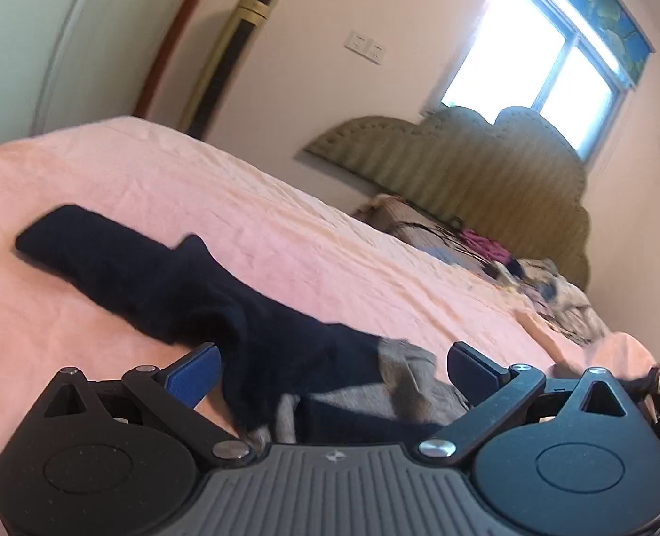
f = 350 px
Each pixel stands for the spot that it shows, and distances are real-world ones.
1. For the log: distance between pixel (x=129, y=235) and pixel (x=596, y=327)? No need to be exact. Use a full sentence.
The vector from pixel (x=129, y=235) to pixel (x=596, y=327) has a length of 1.76m.
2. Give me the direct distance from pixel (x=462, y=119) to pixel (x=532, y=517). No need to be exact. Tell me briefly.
A string stretched from pixel (x=462, y=119) to pixel (x=532, y=517) would measure 1.67m.
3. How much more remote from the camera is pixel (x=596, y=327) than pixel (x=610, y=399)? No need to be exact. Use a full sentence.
The additional distance from the camera to pixel (x=596, y=327), beyond pixel (x=610, y=399), is 1.22m.
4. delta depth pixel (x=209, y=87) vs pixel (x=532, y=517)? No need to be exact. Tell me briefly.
The difference in camera distance, pixel (x=209, y=87) minus pixel (x=532, y=517), is 1.06m.
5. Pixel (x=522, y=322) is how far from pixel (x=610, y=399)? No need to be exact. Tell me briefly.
Measured point to point, pixel (x=610, y=399) and pixel (x=522, y=322) are 0.79m apart.
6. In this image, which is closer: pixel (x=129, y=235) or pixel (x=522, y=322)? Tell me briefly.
Depth-wise, of pixel (x=129, y=235) and pixel (x=522, y=322), the nearer is pixel (x=129, y=235).
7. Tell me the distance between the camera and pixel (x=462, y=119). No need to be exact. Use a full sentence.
The distance between the camera and pixel (x=462, y=119) comes out to 1.44m.
